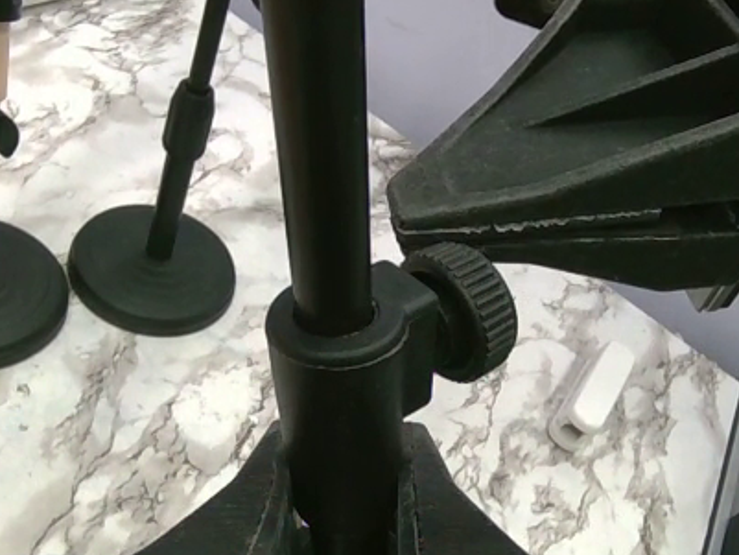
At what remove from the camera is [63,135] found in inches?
22.34

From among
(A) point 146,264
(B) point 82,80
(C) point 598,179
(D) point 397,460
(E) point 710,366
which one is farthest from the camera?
(E) point 710,366

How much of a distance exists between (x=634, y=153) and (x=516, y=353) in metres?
0.464

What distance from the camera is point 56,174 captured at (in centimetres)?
53.7

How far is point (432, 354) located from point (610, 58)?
0.331 feet

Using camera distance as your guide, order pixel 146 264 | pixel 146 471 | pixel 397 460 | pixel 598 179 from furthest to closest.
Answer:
pixel 146 264, pixel 146 471, pixel 598 179, pixel 397 460

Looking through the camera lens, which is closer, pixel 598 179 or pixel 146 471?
pixel 598 179

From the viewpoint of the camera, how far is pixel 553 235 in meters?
0.149

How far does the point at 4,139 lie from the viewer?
0.340m

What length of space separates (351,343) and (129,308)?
397 mm

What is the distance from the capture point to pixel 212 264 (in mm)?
510

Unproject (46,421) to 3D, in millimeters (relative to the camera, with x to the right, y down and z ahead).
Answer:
(-181, 81, 403)

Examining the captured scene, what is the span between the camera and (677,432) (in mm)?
598

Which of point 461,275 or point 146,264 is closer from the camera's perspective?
point 461,275

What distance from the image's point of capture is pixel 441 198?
0.463 ft

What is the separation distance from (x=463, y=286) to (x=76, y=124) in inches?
21.55

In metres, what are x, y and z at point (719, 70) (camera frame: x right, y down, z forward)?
(0.073, -0.043, 0.152)

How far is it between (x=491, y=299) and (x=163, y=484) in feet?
1.132

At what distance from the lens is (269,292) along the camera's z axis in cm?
53.5

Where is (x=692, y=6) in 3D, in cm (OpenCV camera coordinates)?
(7.3, -6.1, 16.7)

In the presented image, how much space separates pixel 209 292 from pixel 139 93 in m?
0.237

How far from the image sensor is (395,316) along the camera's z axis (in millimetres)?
96

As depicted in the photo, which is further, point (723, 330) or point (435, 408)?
point (723, 330)
